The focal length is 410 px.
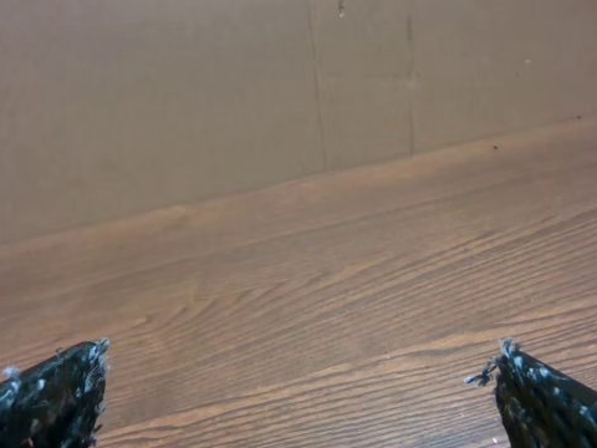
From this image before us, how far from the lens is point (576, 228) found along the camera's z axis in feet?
1.344

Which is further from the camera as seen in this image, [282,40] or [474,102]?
[474,102]

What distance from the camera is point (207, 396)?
0.301 m

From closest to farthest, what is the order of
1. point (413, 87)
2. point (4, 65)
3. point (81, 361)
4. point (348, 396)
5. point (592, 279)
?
point (81, 361)
point (348, 396)
point (592, 279)
point (4, 65)
point (413, 87)

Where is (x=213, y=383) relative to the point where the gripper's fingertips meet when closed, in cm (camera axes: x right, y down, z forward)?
(-6.6, 8.9, 21.5)

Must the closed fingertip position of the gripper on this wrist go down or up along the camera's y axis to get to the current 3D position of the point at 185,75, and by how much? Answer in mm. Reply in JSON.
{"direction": "up", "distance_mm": 234}

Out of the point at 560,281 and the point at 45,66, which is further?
the point at 45,66

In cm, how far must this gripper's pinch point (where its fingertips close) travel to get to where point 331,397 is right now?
20.8

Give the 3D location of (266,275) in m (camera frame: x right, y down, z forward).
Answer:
(-0.033, 0.054, 0.423)

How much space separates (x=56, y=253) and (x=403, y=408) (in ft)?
1.597

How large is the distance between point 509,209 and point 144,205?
49.8 cm

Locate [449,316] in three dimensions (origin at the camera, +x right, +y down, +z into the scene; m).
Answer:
(0.125, 0.077, 0.331)

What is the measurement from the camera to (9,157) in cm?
54.9

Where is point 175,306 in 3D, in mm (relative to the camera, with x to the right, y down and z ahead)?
(-121, 82, 400)

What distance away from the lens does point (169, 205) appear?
2.028ft

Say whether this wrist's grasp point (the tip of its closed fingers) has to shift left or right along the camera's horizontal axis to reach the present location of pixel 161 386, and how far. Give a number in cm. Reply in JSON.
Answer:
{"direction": "left", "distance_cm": 10.8}

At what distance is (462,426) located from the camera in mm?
250

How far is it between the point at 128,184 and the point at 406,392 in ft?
1.588

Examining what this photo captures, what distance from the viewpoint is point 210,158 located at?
1.967 feet

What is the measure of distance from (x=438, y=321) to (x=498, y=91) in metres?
0.471

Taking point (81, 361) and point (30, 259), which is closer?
point (81, 361)

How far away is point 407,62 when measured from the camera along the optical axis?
59.2 cm

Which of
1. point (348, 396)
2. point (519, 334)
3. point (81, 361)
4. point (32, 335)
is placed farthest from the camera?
point (32, 335)

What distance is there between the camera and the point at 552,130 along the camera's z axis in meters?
0.648

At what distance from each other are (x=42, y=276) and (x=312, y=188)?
0.365 meters

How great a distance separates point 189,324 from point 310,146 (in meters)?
0.344

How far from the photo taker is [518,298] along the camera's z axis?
33.7cm
